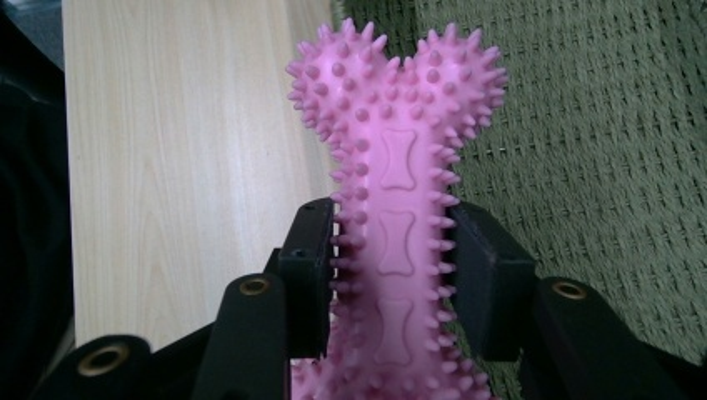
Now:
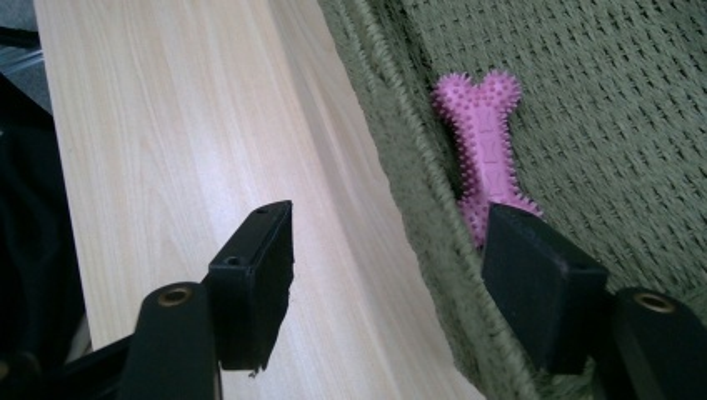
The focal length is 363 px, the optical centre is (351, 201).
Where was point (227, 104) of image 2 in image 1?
[233, 139]
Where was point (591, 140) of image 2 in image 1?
[586, 252]
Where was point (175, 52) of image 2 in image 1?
[191, 73]
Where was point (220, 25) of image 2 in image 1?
[239, 52]
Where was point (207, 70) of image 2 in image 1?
[219, 99]
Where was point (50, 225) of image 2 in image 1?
[56, 215]
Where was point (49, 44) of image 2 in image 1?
[71, 38]
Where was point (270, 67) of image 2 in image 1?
[282, 108]
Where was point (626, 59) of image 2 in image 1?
[645, 171]
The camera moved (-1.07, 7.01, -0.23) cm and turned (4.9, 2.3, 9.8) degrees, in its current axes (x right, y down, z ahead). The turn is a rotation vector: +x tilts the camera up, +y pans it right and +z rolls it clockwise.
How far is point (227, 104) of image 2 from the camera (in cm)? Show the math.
Same point in image 1: (233, 139)
Lens distortion: small
Corrected for the turn = (233, 139) rotated by (-4.9, -2.3, -9.8) degrees = (212, 192)
Shift in y = 192 − 104 = 88 px
Pixels from centre = 192 − 201 = -9 px
Depth = (focal length × move down − pixels from centre × move ahead) / shift = (363 × 7.01 − (-9) × (-0.23)) / 88 = (2544.63 − 2.07) / 88 = 2542.56 / 88 = 28.9 cm
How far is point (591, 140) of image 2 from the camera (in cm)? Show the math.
Same point in image 1: (586, 252)
Lens distortion: small
Corrected for the turn = (586, 252) rotated by (-4.9, -2.3, -9.8) degrees = (576, 243)
Shift in y = 243 − 140 = 103 px
Pixels from centre = 243 − 201 = 42 px
Depth = (focal length × move down − pixels from centre × move ahead) / shift = (363 × 7.01 − 42 × (-0.23)) / 103 = (2544.63 − (-9.66)) / 103 = 2554.29 / 103 = 24.8 cm
